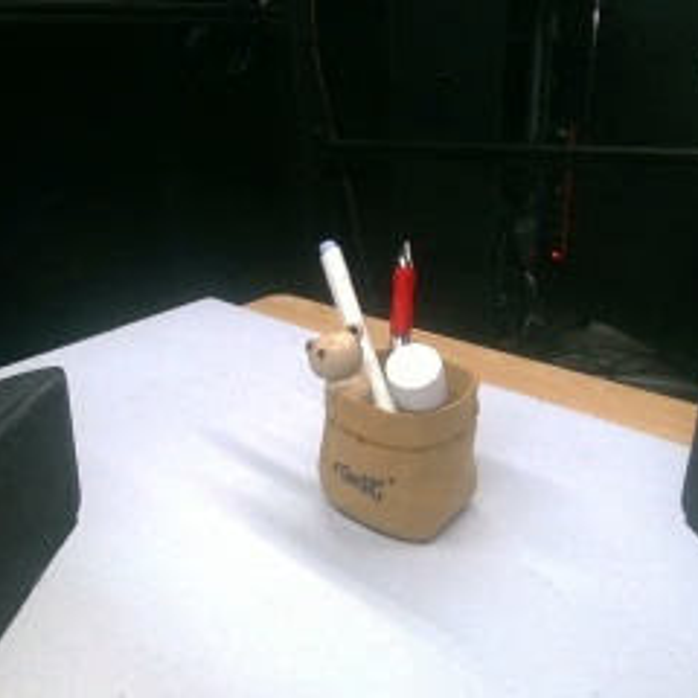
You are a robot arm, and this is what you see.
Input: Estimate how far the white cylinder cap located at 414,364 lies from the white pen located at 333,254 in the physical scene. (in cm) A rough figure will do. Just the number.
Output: 11
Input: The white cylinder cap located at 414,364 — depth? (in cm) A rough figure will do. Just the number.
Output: 28
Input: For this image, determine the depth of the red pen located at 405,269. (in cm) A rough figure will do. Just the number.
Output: 35
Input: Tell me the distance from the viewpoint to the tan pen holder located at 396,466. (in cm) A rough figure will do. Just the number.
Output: 30
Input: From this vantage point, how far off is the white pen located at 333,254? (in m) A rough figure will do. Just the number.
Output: 0.36
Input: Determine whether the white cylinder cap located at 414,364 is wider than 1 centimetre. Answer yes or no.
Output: Yes.
